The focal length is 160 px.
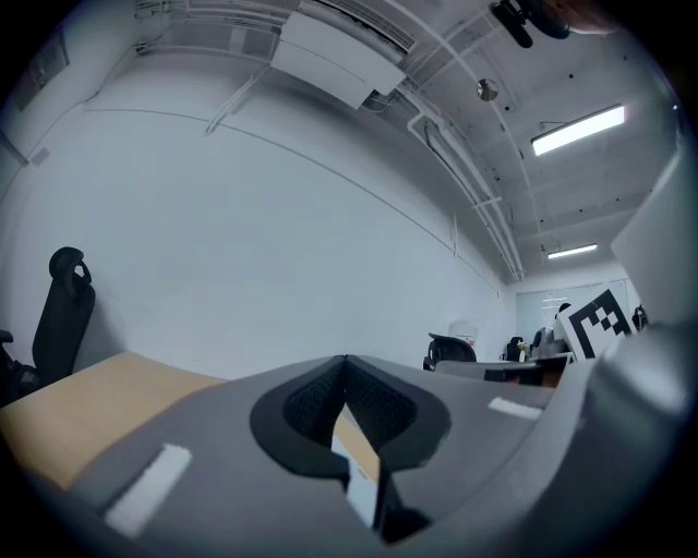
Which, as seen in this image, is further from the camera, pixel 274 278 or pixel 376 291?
pixel 376 291

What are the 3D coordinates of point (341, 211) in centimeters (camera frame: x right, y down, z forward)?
(-3.6, -44.2, 106.5)

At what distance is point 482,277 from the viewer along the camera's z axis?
247.2cm

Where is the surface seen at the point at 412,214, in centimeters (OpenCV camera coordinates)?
(64.6, -62.6, 150.4)

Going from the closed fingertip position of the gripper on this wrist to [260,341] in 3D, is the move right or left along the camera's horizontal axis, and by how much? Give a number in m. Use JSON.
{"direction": "left", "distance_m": 0.433}

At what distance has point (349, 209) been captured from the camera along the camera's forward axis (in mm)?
1103

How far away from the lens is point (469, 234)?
7.732 feet

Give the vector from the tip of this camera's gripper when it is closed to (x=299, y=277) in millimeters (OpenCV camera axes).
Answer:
(-266, -53, 755)

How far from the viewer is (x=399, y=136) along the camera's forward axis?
171.8 cm

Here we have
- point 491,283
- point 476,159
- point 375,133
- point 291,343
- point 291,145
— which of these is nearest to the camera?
point 291,343

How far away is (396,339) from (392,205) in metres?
1.121

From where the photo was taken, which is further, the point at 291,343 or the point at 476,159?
the point at 476,159

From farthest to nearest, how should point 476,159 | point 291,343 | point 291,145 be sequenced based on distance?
point 476,159 > point 291,145 > point 291,343

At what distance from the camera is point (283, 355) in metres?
0.764

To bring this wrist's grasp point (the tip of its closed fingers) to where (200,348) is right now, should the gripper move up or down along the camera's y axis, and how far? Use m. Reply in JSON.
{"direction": "down", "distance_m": 0.273}

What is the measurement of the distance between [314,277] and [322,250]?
171mm

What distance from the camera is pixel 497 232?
82.28 inches

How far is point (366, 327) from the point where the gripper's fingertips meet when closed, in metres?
0.981

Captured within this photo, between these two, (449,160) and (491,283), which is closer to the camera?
(449,160)

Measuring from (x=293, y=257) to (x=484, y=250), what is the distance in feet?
12.085

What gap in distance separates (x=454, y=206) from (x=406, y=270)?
5.867 ft

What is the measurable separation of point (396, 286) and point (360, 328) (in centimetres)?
44.8

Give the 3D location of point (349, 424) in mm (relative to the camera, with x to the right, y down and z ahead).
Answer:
(9, 563, 505)

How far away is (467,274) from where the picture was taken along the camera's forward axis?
205.9 cm

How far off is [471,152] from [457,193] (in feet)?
3.257

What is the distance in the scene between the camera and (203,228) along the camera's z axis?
2.081 ft

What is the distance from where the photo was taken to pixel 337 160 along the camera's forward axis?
1.116 meters
